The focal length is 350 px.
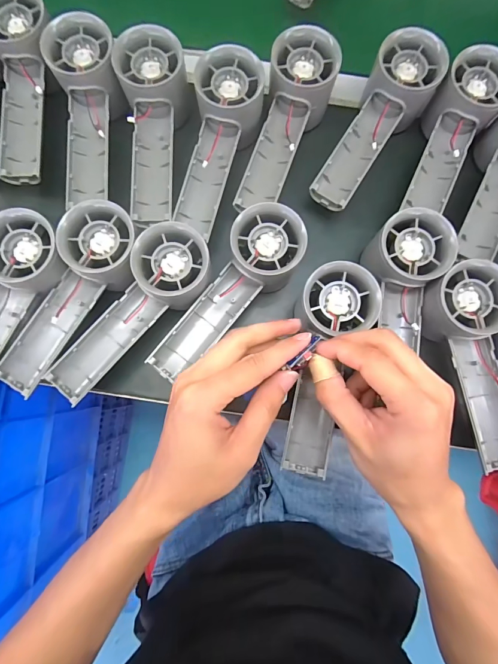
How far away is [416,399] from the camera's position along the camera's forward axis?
0.650 feet

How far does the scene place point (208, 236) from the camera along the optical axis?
288 mm

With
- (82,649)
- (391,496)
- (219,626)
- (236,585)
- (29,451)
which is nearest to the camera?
(391,496)

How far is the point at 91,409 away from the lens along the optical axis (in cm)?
68.9

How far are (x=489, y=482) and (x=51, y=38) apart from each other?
125.0 centimetres

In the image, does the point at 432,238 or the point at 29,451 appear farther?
the point at 29,451

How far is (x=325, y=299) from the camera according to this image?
268 millimetres

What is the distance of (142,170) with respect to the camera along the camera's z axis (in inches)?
11.82

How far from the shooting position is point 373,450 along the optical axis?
0.22 metres

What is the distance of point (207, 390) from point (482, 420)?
224 mm

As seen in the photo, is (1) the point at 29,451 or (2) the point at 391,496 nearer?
(2) the point at 391,496

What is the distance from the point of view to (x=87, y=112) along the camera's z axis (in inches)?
12.03

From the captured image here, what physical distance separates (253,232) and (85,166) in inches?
6.47

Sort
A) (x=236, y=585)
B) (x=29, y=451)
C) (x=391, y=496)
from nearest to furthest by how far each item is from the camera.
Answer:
(x=391, y=496)
(x=236, y=585)
(x=29, y=451)

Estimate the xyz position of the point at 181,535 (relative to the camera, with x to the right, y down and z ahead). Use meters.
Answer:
(-0.081, 0.242, 0.412)

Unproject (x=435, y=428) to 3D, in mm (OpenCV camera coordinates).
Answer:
(109, 56, 202)

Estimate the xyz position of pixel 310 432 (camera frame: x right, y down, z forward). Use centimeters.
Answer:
(4.8, 7.7, 26.6)

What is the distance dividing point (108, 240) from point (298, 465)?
22.8cm

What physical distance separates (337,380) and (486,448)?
0.483 ft

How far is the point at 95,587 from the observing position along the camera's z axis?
0.24 meters

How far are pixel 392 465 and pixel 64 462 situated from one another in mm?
592

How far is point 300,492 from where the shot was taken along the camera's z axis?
0.41 metres

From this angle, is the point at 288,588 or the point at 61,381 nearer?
the point at 61,381
